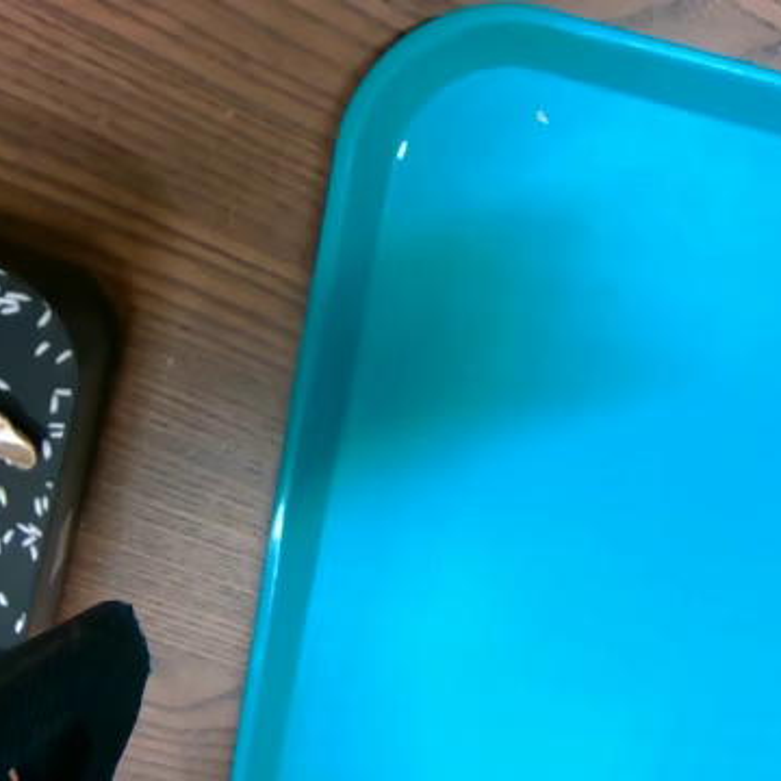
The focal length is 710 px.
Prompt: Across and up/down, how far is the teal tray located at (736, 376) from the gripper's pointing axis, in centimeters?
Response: Move the gripper 8.6 cm right and 2.8 cm down.

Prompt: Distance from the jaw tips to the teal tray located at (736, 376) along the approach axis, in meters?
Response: 0.146 m in the pointing direction.

